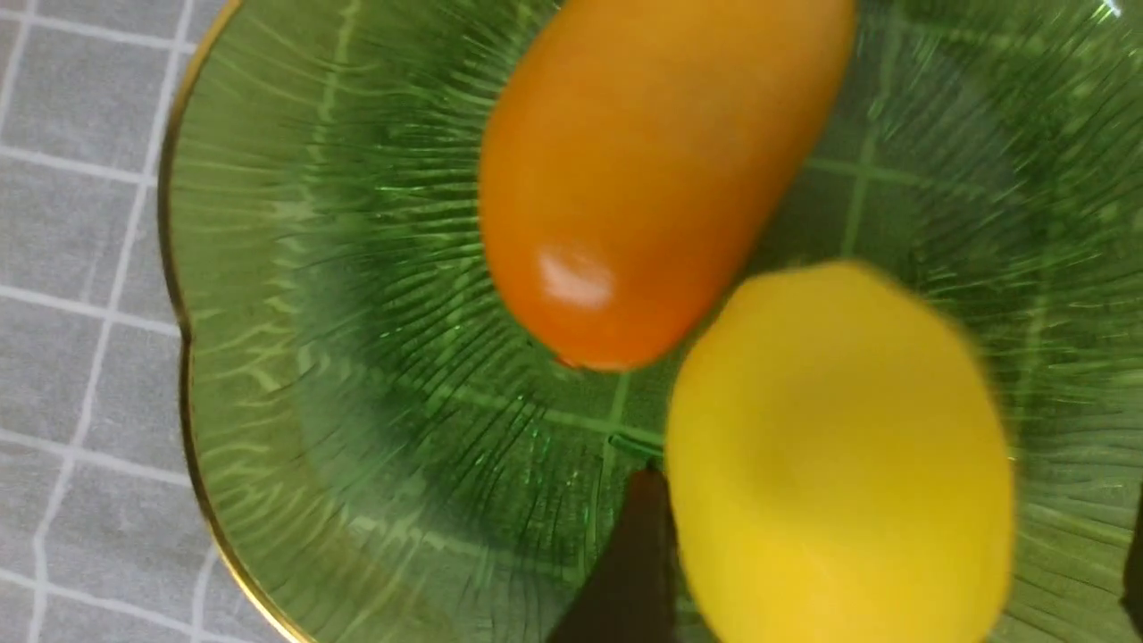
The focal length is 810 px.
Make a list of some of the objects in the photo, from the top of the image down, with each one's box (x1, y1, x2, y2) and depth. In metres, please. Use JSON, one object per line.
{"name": "green glass plate", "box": [161, 0, 1143, 643], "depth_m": 0.212}
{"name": "orange oval fruit", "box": [479, 0, 855, 371], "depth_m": 0.160}

